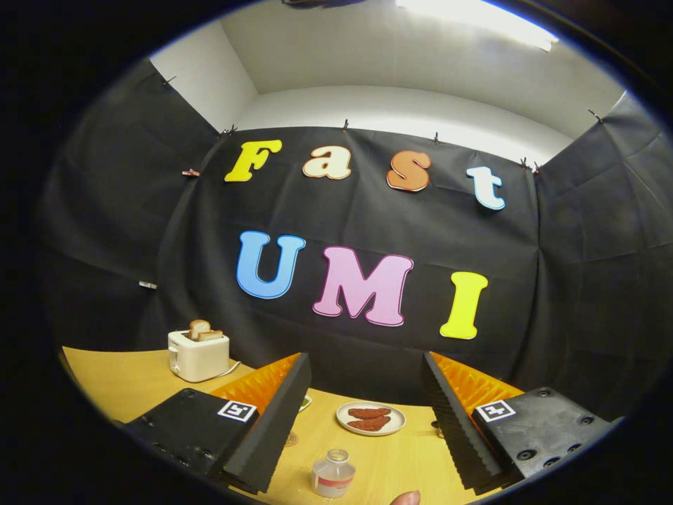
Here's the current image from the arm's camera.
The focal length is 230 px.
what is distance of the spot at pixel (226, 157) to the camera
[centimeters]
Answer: Somewhere near 126.8cm.
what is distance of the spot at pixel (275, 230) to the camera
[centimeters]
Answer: Somewhere near 100.5cm.
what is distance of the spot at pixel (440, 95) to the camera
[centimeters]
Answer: Somewhere near 119.3cm.
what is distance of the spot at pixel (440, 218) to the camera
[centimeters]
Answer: Somewhere near 86.3cm.
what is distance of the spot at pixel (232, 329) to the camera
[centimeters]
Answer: Somewhere near 92.0cm.
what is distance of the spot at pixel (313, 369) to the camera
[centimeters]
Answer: Somewhere near 79.6cm.
